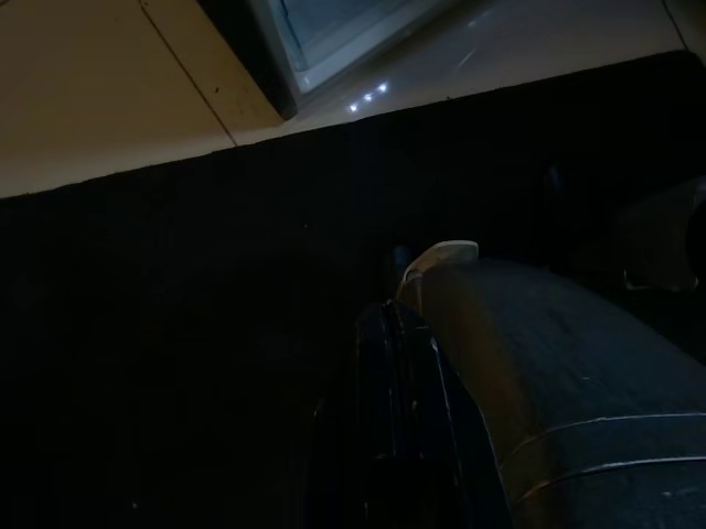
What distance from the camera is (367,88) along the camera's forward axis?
61.4cm

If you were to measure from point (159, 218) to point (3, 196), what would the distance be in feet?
0.667

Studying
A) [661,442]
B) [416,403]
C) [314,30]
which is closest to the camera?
[416,403]

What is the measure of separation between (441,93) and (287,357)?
427mm

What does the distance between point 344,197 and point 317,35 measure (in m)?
0.207

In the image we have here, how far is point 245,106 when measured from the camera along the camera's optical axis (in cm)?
60.8

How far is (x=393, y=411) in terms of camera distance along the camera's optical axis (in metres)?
0.074

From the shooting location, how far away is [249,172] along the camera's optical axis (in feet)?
2.008

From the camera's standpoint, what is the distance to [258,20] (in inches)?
12.16

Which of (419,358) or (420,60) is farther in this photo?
(420,60)

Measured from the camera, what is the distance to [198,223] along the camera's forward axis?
2.005 ft

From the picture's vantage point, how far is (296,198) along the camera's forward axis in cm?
61.9

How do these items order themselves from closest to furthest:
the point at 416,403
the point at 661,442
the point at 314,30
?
1. the point at 416,403
2. the point at 661,442
3. the point at 314,30

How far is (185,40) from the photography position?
0.596 metres

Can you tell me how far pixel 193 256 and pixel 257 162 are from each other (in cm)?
15.6

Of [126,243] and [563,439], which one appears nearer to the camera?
[563,439]

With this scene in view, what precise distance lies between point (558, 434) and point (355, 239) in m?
0.522

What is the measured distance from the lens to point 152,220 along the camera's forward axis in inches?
23.84

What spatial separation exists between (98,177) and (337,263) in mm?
340

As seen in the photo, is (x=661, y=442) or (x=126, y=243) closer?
(x=661, y=442)

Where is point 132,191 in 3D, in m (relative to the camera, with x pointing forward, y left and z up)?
(0.601, 0.302, 0.090)

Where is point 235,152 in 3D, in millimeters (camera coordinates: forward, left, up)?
(609, 165, 144)

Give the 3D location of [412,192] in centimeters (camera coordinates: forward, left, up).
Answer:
(63.1, -7.8, 9.3)
